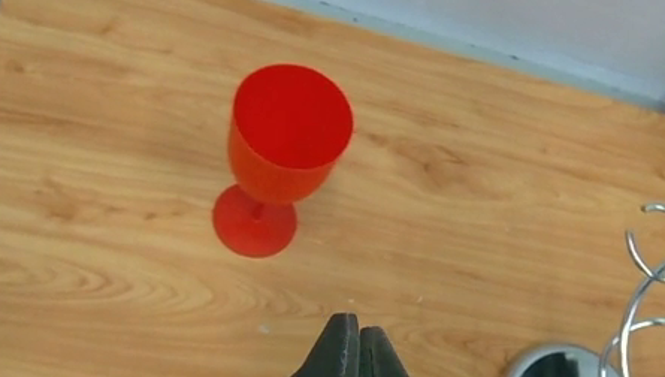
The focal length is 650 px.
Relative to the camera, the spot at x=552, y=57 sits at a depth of 764 mm.
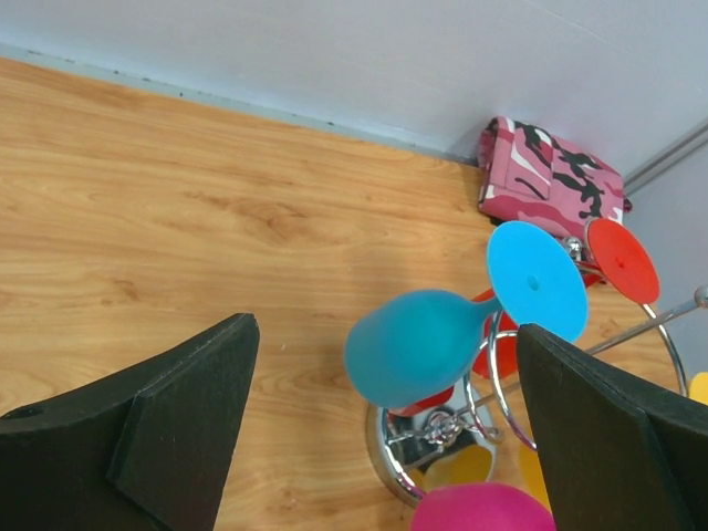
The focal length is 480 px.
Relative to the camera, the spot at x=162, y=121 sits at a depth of 524 mm.
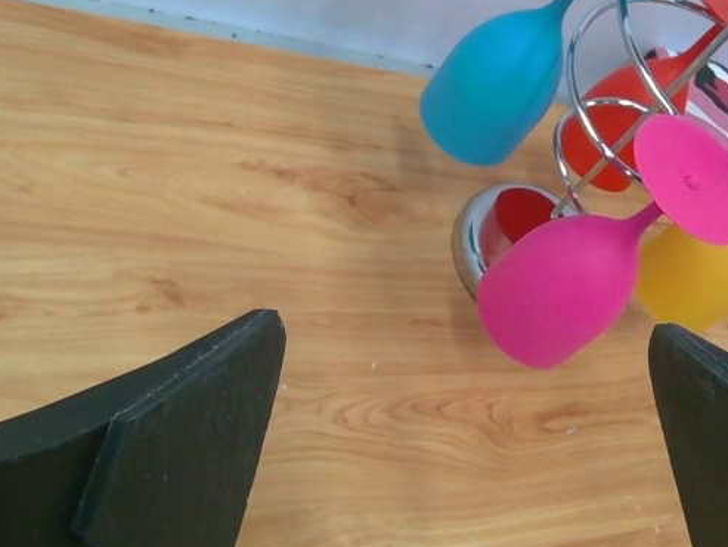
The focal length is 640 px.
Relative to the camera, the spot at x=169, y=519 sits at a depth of 101 mm.
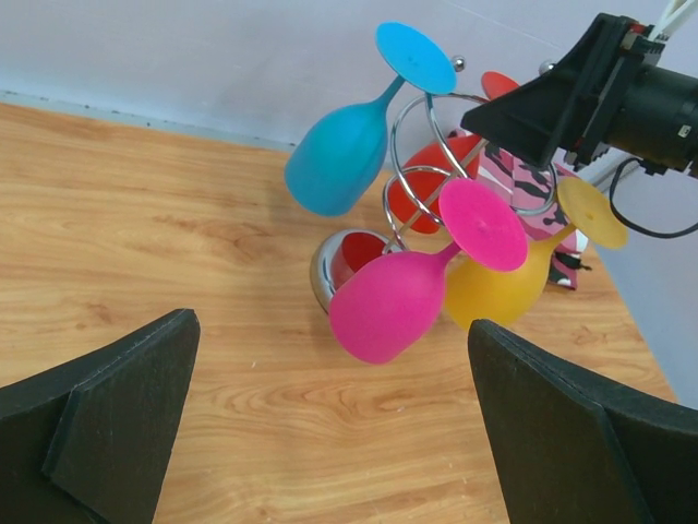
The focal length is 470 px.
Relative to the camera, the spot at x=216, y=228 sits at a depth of 513 mm.
